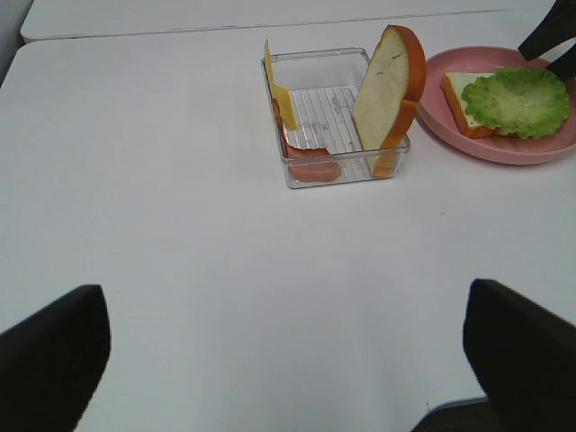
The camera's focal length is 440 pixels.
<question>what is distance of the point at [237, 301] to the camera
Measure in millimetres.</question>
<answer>394 mm.</answer>
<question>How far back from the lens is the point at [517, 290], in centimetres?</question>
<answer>40 cm.</answer>
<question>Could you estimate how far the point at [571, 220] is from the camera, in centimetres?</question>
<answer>46 cm.</answer>
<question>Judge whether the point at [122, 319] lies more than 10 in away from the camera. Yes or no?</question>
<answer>Yes.</answer>
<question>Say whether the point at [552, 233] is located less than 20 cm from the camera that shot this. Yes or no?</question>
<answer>No.</answer>
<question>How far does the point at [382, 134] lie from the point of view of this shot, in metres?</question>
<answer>0.46 m.</answer>
